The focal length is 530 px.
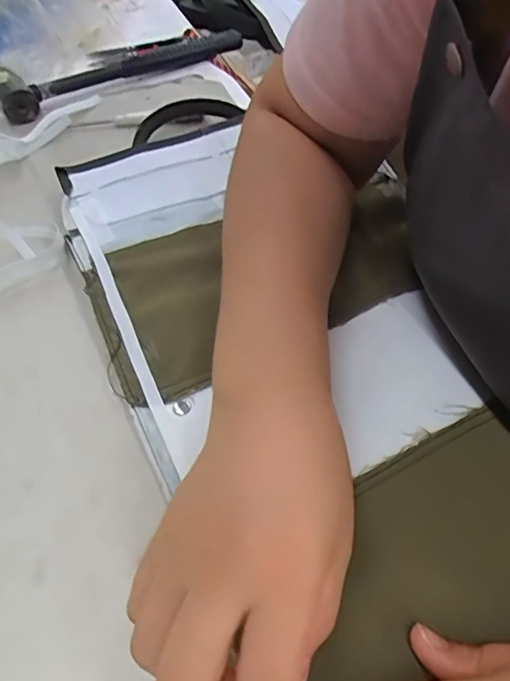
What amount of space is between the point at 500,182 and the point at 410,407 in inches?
5.20

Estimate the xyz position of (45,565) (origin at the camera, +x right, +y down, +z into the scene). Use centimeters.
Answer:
(-10.0, 10.8, 25.6)

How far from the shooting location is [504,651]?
7.88 inches

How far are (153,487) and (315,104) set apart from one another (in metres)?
0.224

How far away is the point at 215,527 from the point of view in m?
0.197

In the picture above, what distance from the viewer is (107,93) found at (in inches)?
19.79

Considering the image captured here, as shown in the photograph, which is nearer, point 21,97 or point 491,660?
point 491,660

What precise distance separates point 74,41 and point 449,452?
52.3 centimetres

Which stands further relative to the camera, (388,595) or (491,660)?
(388,595)

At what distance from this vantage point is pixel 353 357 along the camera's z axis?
12.25 inches

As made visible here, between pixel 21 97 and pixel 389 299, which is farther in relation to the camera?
pixel 21 97

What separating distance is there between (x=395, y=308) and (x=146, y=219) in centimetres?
18.7

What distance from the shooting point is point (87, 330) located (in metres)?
0.340

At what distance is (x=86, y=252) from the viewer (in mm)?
362

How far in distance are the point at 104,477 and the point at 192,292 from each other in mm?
128

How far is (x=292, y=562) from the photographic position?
18.5 cm

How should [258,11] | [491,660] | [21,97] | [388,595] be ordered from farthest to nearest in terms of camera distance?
[258,11] > [21,97] > [388,595] > [491,660]

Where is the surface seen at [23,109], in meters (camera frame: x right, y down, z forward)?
(-0.200, -0.200, 0.472)

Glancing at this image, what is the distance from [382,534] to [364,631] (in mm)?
42

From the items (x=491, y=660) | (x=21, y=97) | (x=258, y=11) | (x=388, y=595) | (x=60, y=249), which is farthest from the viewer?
(x=258, y=11)

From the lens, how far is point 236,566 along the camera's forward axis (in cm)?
18.3

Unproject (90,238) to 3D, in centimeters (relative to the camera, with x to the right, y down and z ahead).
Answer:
(-11.4, -7.0, 37.2)

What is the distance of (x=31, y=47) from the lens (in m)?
0.516
